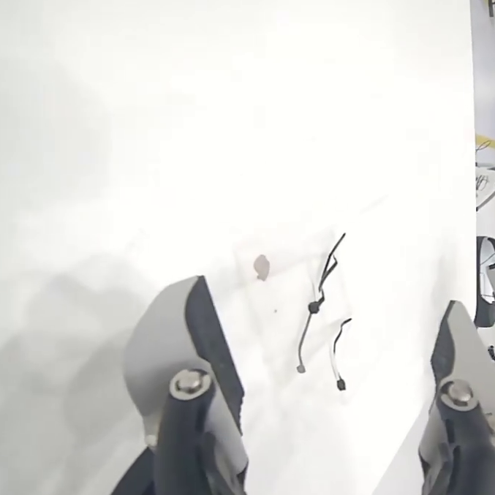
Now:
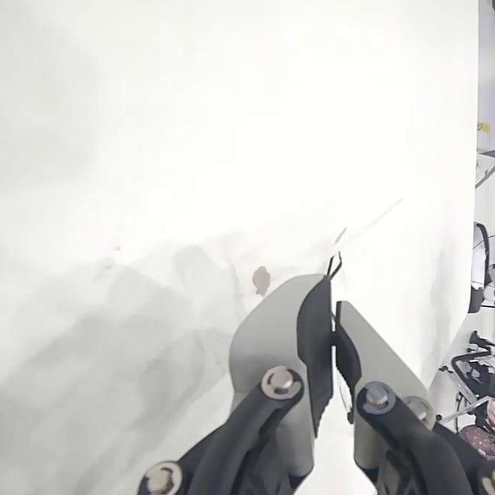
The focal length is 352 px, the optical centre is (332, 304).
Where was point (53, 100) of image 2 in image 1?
[94, 113]
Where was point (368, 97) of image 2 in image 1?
[360, 113]
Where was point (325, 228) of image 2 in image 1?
[320, 227]
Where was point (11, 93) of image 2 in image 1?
[64, 108]
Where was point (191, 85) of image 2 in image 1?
[200, 103]
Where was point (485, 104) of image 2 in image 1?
[491, 120]
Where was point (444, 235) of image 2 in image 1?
[444, 241]
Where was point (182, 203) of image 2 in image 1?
[192, 197]
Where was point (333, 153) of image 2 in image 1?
[327, 161]
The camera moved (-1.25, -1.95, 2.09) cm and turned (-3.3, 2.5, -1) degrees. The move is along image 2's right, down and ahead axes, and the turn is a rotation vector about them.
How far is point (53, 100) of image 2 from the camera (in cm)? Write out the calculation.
Same point in image 1: (94, 113)
Lens distortion: too large to triangulate
Depth ≈ 8.2 cm
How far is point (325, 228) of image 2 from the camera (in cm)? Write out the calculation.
Same point in image 1: (320, 227)
Lens distortion: small
With the camera's turn undone = (320, 227) rotated by (3.3, -2.5, 1) degrees = (306, 205)
Disparity in y = 205 - 228 = -23 px
Pixels from centre = 205 - 304 = -99 px
Depth = (focal length × move down - pixels from centre × move ahead) / disparity = (352 × (-1.95) - (-99) × 2.09) / (-23) = (-686.4 - (-206.91)) / (-23) = -479.49 / (-23) = 20.8 cm
